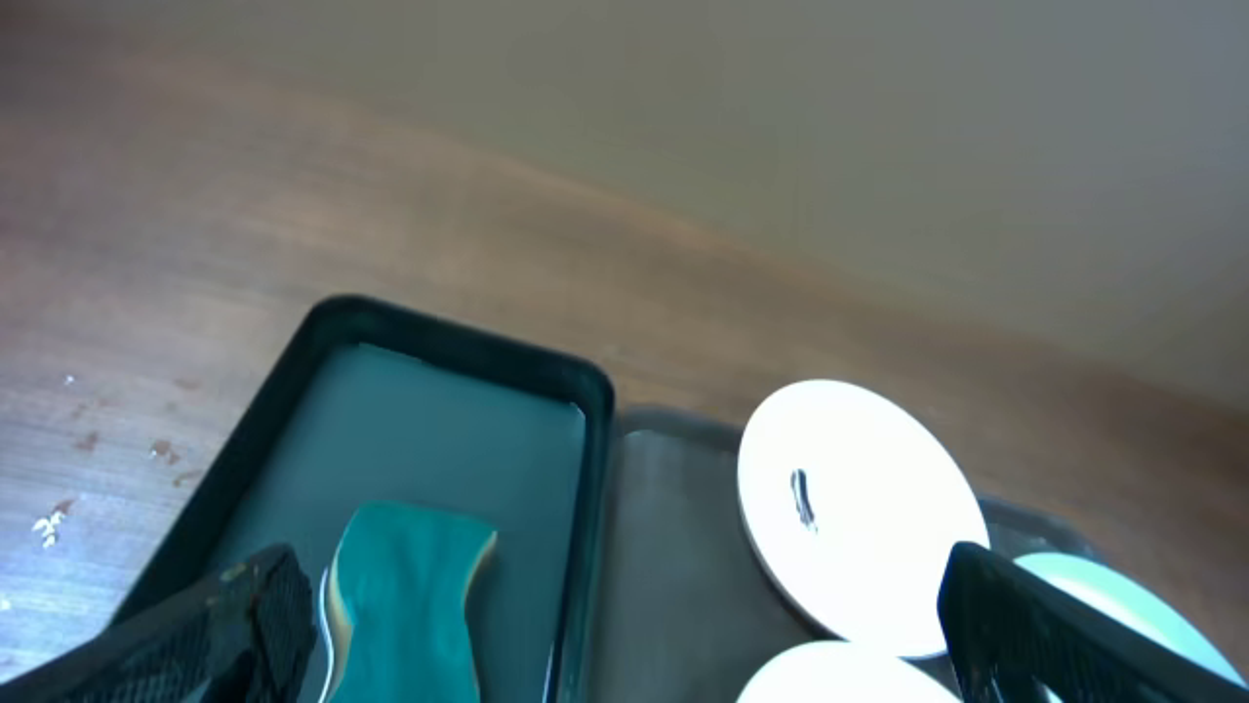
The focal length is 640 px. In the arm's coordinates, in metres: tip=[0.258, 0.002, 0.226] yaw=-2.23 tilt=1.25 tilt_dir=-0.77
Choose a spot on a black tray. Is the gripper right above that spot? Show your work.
Black tray: at (418, 411)
Where the gripper would land: below the image
Offset right in the image ≈ -0.053 m
Offset up in the image ≈ 0.201 m
Image right, in the arm's axes = (cos(yaw), sin(yaw)) = (cos(-2.23), sin(-2.23)) = (-0.612, -0.790)
Image up, in the arm's axes = (-sin(yaw), cos(yaw)) = (0.790, -0.612)
Move = offset right · image right + offset up · image up = -0.053 · (-0.612, -0.790) + 0.201 · (0.790, -0.612) = (0.191, -0.081) m
Goal = tip + move = (0.258, 0.002) + (0.191, -0.081) = (0.449, -0.079) m
Distance to move = √(0.191² + (-0.081)²) = 0.207 m
Lined up (within 0.02 m)? 0.207 ≥ 0.02, so no
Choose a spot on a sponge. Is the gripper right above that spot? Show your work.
Sponge: at (410, 555)
Where the gripper would land: below the image
Offset right in the image ≈ -0.035 m
Offset up in the image ≈ 0.096 m
Image right, in the arm's axes = (cos(yaw), sin(yaw)) = (cos(-2.23), sin(-2.23)) = (-0.612, -0.790)
Image up, in the arm's axes = (-sin(yaw), cos(yaw)) = (0.790, -0.612)
Move = offset right · image right + offset up · image up = -0.035 · (-0.612, -0.790) + 0.096 · (0.790, -0.612) = (0.097, -0.031) m
Goal = tip + move = (0.258, 0.002) + (0.097, -0.031) = (0.355, -0.029) m
Distance to move = √(0.097² + (-0.031)²) = 0.102 m
Lined up (within 0.02 m)? 0.102 ≥ 0.02, so no
